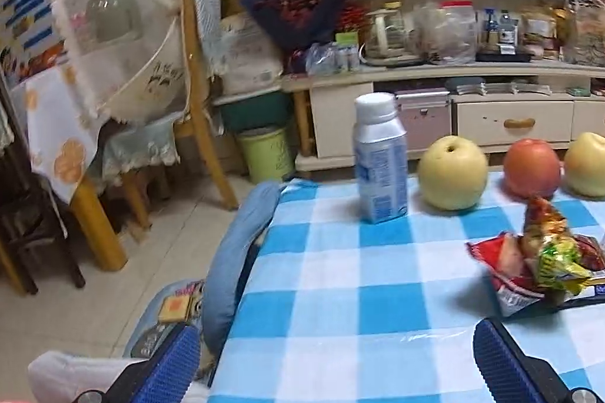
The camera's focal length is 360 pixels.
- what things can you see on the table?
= there's a white and blue bottle, two yellowish fruits, a red fruit and some shiny snack wrappers on a checked cloth.
- Determine whether the white bottle at column 380, row 162 is wider than 10 cm. Return a boolean.
= false
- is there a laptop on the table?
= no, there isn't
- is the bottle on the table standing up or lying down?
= standing up
